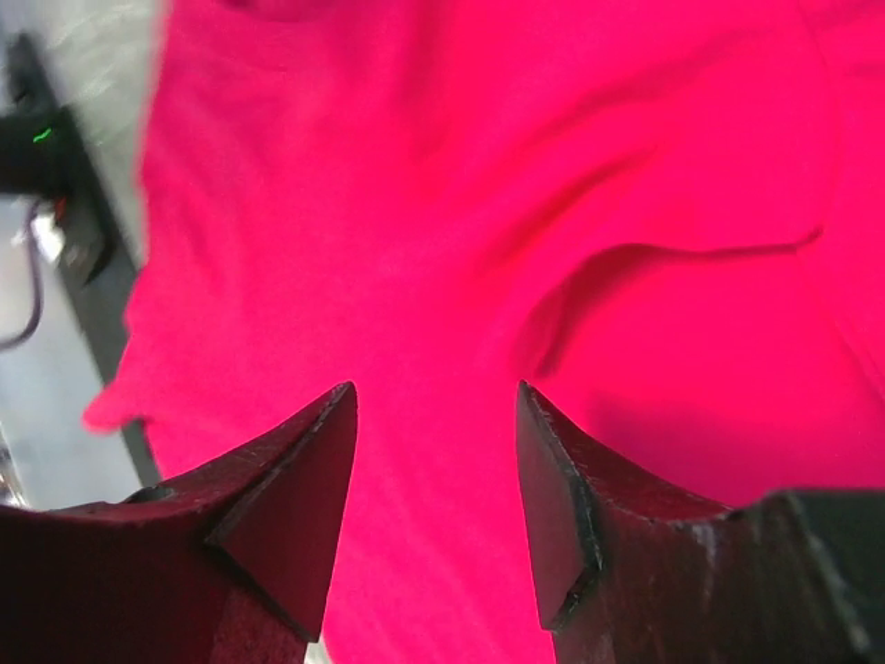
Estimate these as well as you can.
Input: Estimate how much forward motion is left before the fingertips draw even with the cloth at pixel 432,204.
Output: Roughly 82 mm
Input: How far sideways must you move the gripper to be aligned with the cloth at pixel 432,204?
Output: Left by 3 mm
